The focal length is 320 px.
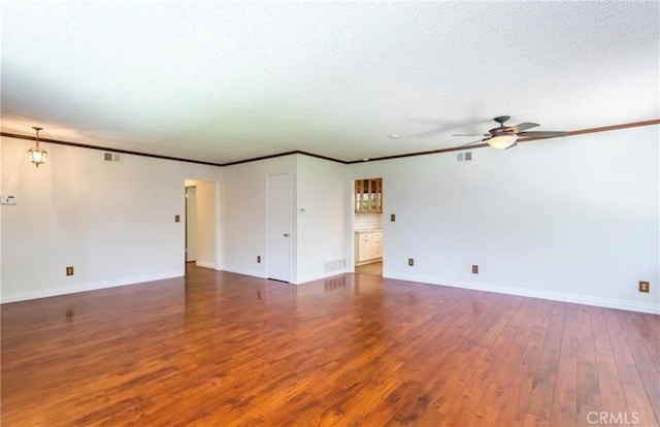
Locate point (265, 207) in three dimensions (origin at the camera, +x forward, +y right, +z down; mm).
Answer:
(6309, -1259, -111)

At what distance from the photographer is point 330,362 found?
2719 millimetres

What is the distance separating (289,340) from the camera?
3188 millimetres

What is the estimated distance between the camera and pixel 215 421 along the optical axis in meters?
1.94

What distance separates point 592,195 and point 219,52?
490 cm

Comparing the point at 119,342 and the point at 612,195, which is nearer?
the point at 119,342

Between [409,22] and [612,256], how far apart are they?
171 inches

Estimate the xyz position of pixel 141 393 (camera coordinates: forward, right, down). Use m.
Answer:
(2.25, -1.31, 1.25)

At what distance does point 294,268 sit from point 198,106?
10.8ft

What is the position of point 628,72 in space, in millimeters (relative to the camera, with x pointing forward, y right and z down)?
(2660, 2459, -1159)

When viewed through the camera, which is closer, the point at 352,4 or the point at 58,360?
the point at 352,4

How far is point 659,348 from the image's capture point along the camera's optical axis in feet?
9.85

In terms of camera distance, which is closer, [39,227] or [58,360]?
[58,360]

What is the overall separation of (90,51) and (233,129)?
2083mm

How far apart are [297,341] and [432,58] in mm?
2747

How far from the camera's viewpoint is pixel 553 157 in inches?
183

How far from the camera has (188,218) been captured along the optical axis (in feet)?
27.7

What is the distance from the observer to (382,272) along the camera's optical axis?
6.69 m

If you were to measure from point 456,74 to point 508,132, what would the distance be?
1336mm

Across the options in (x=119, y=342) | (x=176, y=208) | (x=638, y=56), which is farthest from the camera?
(x=176, y=208)

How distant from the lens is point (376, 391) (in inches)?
89.6

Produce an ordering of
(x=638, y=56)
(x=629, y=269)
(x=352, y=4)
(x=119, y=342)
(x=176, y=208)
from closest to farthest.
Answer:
(x=352, y=4), (x=638, y=56), (x=119, y=342), (x=629, y=269), (x=176, y=208)

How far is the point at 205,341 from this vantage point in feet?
10.4
